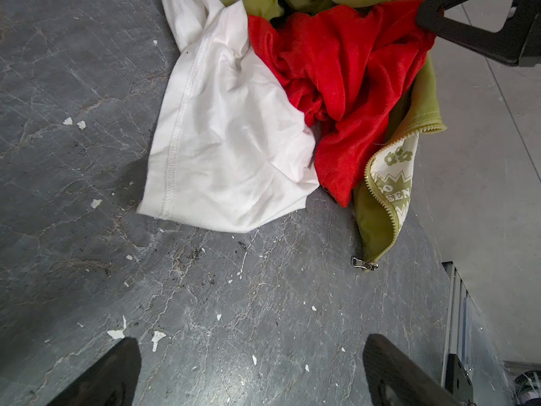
Measured against the white cloth seen at 230,163, does the red cloth seen at 344,59 sit left or right in the frame?
right
Toward the red cloth seen at 344,59, does the white cloth seen at 230,163 need to move up or down in the image?
up
